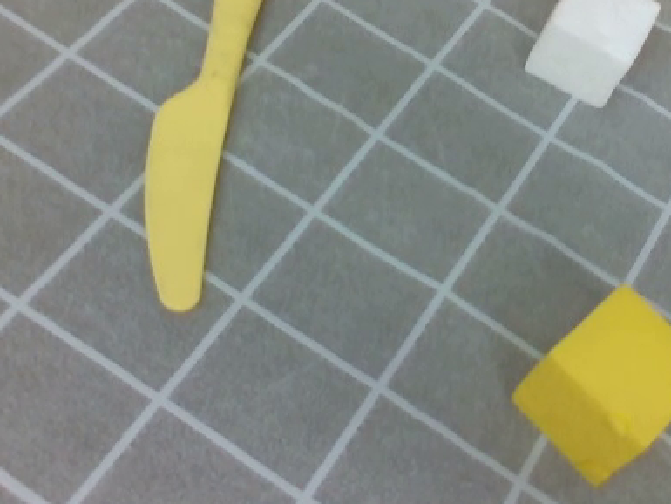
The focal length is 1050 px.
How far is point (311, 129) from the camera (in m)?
0.347
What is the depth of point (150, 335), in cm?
29.8
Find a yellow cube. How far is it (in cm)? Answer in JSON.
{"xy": [609, 389], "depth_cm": 28.0}
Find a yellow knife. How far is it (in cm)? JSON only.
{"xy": [190, 121], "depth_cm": 33.5}
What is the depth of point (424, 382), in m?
0.308
